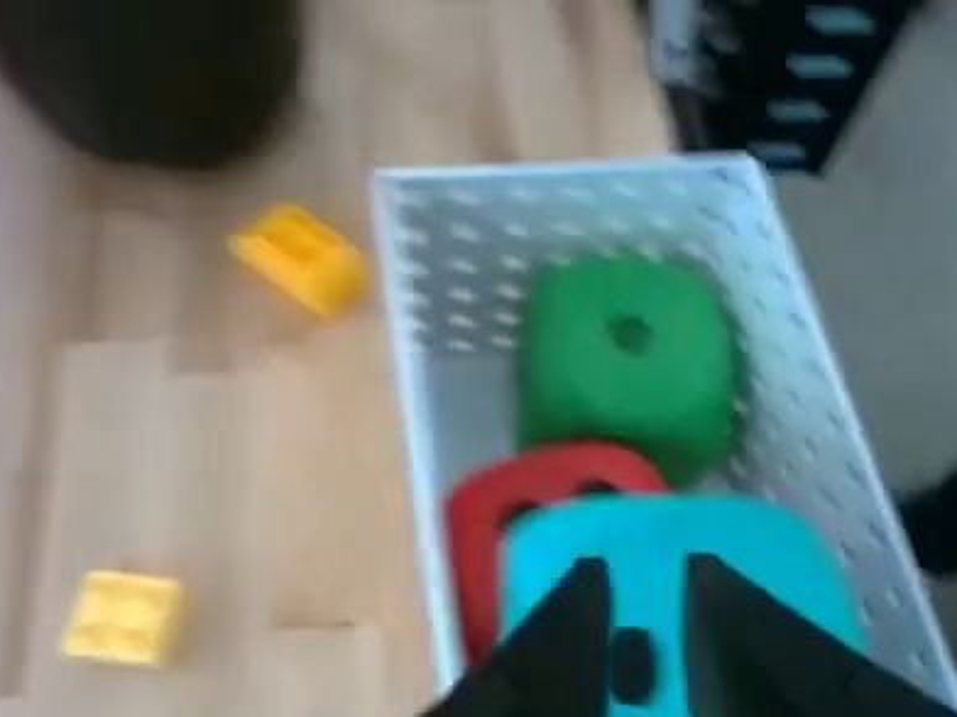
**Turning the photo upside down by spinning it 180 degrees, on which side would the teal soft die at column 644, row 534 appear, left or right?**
Left.

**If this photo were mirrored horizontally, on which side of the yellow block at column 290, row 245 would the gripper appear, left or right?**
Left.

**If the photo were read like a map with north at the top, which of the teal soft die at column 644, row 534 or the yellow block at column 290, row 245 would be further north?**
The yellow block.

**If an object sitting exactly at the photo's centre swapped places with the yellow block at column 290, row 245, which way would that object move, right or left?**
Left.

